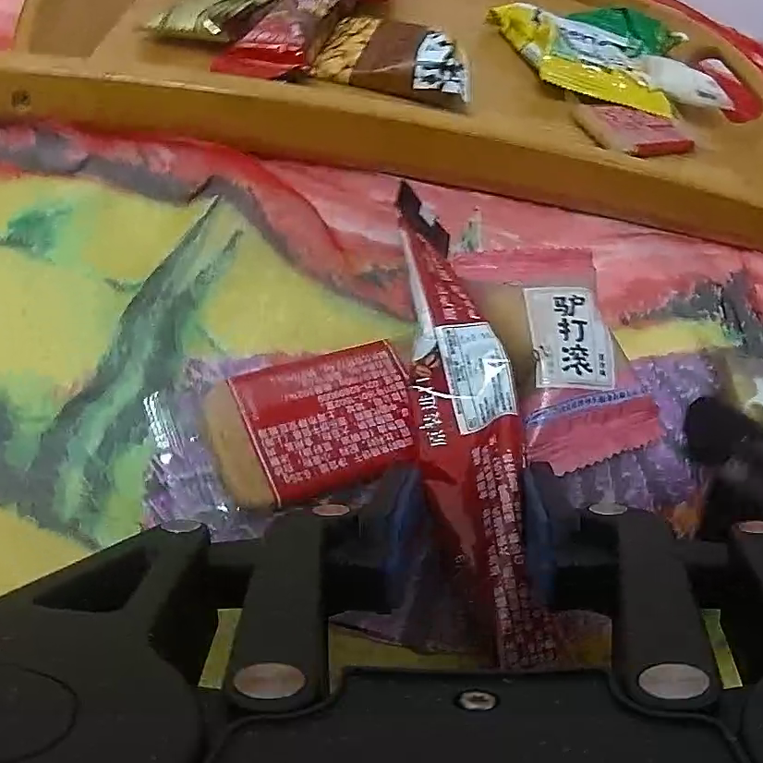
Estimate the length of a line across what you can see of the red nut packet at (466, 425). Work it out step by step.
Physical size ≈ 2.3 cm
Endpoints: (415, 434), (518, 417)
Apparent size = √((518 - 415)² + (434 - 417)²) = 104 px
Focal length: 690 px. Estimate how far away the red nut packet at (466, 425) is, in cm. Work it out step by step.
Distance from the camera = focal length × physical size / apparent size = 690 × 2.3 / 104 = 15.3 cm
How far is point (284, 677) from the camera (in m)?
0.06
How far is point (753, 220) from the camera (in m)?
0.27
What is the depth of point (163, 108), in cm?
20.6
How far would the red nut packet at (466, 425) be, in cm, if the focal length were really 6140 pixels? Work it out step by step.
Distance from the camera = focal length × physical size / apparent size = 6140 × 2.3 / 104 = 135.8 cm
